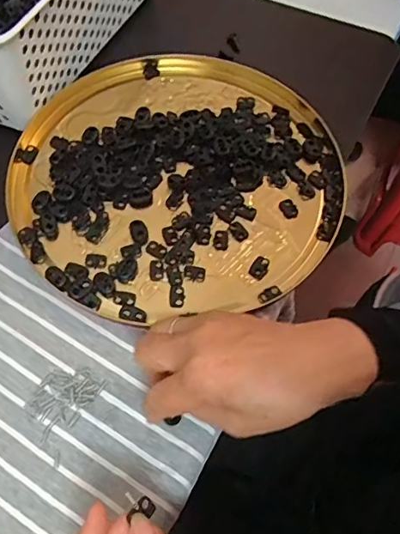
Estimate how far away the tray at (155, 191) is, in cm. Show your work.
Endpoints: (5, 189), (346, 191)
Real size ≈ 31.4 cm
Apparent size = √((346 − 5)² + (191 − 189)²) = 341 px
Focal length ≈ 490 px
Distance from the camera = focal length × real size / apparent size = 490 × 31.4 / 341 = 45.1 cm
